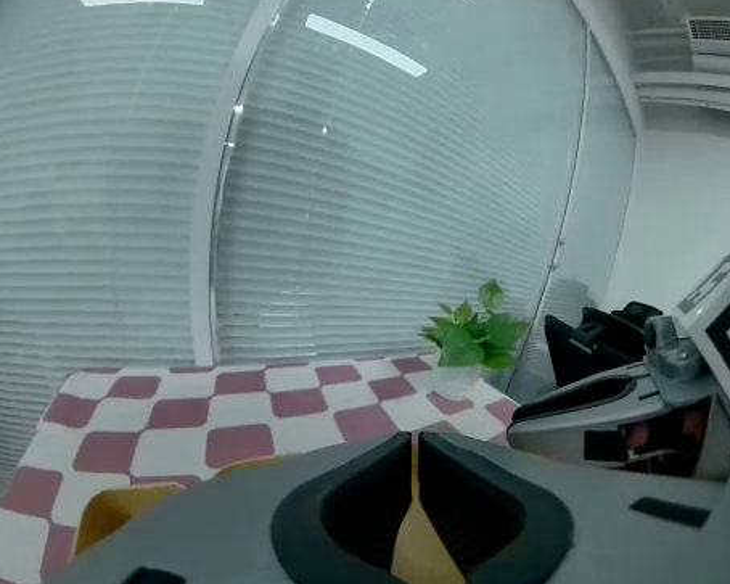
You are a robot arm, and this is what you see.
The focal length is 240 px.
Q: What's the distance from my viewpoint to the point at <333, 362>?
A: It's 49.0 cm away.
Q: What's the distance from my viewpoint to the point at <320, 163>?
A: It's 42.9 cm away.
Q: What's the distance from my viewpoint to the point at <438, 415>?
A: It's 35.6 cm away.
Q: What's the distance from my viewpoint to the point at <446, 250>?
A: It's 58.4 cm away.
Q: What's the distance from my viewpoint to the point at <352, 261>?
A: It's 50.1 cm away.
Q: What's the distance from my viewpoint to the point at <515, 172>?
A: It's 60.6 cm away.
